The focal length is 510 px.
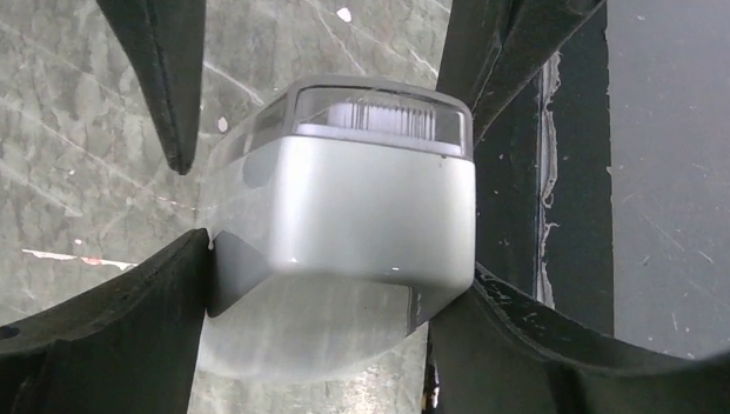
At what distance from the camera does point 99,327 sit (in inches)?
3.03

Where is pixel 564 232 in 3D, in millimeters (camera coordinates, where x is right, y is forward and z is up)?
(127, 330, -16)

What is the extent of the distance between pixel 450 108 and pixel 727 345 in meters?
0.36

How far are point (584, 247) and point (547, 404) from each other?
0.967 feet

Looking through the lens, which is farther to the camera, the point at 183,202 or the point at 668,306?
the point at 668,306

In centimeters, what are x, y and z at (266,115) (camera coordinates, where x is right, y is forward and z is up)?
(-2.1, 10.5, 1.9)

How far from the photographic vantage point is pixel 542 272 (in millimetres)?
321

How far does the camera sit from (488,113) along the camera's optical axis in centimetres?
12.8

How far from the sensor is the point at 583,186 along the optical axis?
34.1 cm

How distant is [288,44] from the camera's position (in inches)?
11.90

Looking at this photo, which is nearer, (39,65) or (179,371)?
(179,371)

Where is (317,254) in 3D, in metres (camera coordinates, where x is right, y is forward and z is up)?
(-0.008, 0.088, -0.008)

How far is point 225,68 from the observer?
11.35 inches

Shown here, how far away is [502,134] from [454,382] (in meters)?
0.25

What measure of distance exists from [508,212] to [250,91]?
17.5 cm

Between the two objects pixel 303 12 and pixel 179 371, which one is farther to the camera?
pixel 303 12

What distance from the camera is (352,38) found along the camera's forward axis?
1.034ft

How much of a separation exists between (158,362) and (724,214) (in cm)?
40.7

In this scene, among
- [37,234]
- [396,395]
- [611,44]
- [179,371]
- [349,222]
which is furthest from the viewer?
[611,44]

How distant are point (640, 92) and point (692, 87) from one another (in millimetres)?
51

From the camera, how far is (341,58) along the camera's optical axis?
311 mm

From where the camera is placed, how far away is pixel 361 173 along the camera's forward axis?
0.09m

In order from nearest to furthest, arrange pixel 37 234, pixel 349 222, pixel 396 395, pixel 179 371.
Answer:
pixel 349 222, pixel 179 371, pixel 37 234, pixel 396 395
